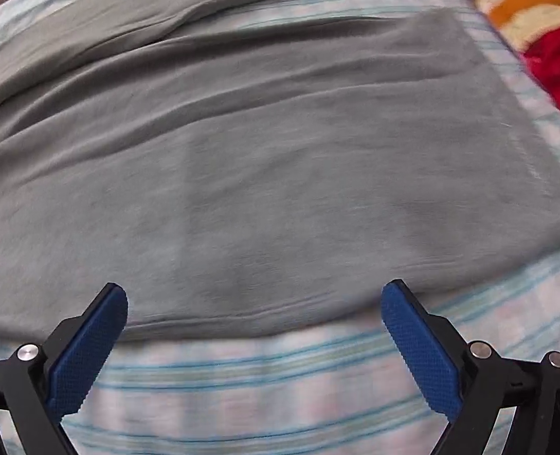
- Which one is less deep in the scene, point (317, 225) or point (304, 33)?
= point (317, 225)
- From point (51, 14), how far is point (475, 218)? Measure in cm. Leave out the unit.
= 59.6
- Checking: how far is point (83, 10) from my camera right now? Measure in cm. Leave out the unit.
= 31.4
- From the viewpoint of this shot, is point (51, 14) under 20 centimeters away? Answer yes or no.
= no
- For the log: distance between point (83, 10) and point (240, 174)? Measure in cm. Leave out the unit.
= 40.5
- Tell me the distance from the viewpoint to point (475, 218). Measure in cm. Leave out the unit.
= 15.7
